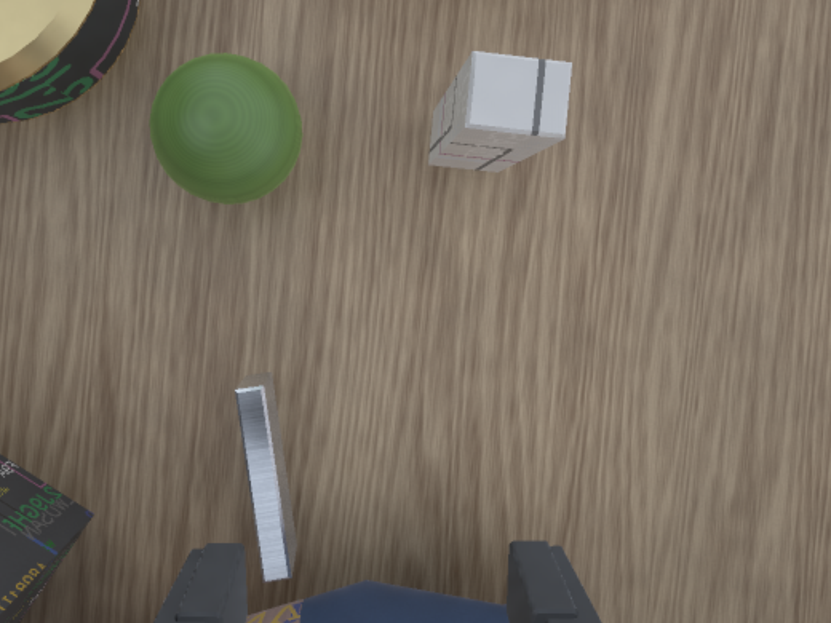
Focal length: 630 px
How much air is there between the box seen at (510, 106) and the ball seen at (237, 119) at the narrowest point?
3.7 cm
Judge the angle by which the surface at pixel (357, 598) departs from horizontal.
89°
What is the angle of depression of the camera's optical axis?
81°
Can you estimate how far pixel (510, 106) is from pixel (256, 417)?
10.4 cm
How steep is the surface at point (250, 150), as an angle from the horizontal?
36°
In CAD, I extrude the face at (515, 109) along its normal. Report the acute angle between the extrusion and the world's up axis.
0°
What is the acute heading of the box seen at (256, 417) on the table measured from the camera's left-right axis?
82°
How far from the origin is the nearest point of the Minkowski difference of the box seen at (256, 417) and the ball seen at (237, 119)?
5.0 cm
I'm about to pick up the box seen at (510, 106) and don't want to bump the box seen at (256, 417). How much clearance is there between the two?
7.9 cm
